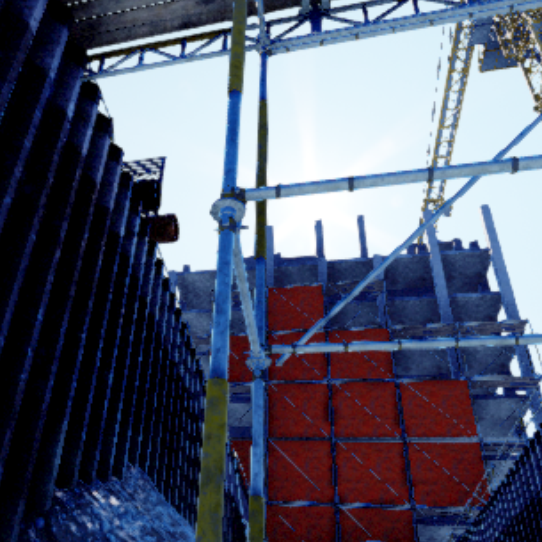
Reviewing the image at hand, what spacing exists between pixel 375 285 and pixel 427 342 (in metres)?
39.3

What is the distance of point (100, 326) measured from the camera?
270 inches

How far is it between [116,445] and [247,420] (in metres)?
35.4

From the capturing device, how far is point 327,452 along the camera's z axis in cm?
3438

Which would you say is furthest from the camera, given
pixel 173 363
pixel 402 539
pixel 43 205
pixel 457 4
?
pixel 402 539

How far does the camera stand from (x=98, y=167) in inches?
286

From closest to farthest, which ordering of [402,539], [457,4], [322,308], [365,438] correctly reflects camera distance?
[457,4]
[402,539]
[365,438]
[322,308]

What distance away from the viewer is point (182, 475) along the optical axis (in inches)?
416

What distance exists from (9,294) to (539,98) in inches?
1538

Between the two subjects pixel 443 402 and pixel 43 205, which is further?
pixel 443 402

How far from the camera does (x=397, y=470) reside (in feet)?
110

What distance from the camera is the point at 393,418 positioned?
35.6 m

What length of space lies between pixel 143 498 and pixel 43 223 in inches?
152

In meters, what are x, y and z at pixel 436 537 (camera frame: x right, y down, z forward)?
(9.74, 16.32, 35.43)

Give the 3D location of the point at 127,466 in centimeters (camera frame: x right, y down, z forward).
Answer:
(-201, 275, 749)

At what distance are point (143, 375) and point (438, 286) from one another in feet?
124

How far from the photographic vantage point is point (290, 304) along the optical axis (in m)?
41.6

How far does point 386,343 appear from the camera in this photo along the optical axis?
4107mm

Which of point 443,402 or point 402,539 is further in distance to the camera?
point 443,402

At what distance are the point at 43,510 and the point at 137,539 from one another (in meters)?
1.16

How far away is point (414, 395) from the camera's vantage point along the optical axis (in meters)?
36.5

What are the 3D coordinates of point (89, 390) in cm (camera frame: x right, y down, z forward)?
(-213, 140, 629)

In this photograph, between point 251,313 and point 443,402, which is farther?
point 443,402
